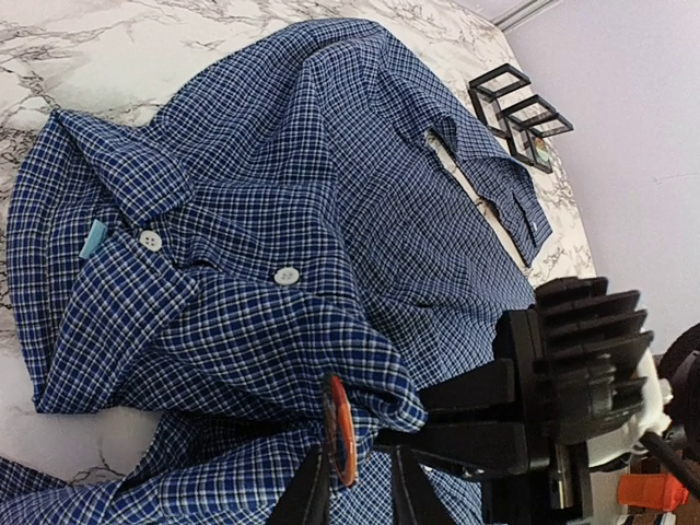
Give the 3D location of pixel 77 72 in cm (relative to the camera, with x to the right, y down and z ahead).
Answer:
(-19.3, -13.6, 17.8)

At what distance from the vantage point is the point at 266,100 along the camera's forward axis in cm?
26.0

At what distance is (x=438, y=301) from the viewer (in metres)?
0.298

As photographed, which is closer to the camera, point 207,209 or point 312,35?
point 207,209

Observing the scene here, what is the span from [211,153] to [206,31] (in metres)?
0.131

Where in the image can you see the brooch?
(341, 429)

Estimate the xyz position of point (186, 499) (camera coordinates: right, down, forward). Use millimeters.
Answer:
(-63, 84, 107)

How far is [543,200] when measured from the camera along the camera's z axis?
53.6 centimetres

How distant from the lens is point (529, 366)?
0.441ft

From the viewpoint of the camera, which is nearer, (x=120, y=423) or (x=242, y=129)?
(x=120, y=423)

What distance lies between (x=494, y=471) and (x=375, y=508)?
16.5cm

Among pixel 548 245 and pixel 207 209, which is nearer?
pixel 207 209

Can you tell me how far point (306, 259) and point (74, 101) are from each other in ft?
0.633

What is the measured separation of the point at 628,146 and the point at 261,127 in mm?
698

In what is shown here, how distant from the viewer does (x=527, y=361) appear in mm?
136

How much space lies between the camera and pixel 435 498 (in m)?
0.065

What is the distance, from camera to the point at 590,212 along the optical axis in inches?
26.25

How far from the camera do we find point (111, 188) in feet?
0.497
